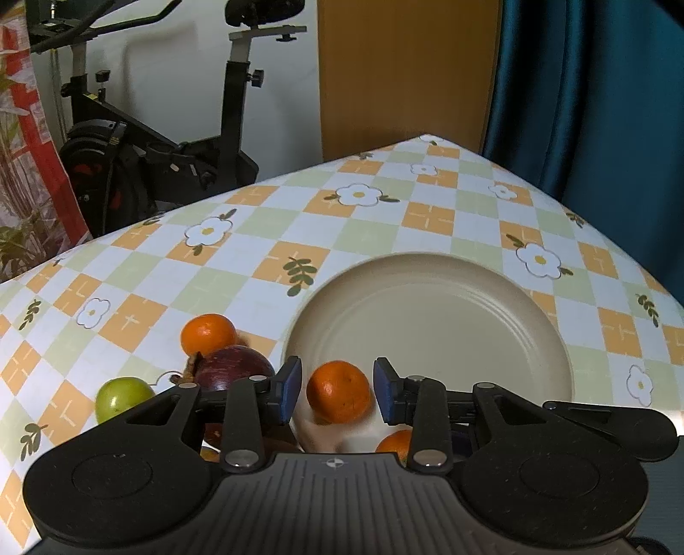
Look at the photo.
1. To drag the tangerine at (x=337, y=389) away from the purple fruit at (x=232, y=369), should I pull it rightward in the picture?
Yes
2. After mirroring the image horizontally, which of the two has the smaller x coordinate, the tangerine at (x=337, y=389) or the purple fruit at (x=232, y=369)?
The tangerine
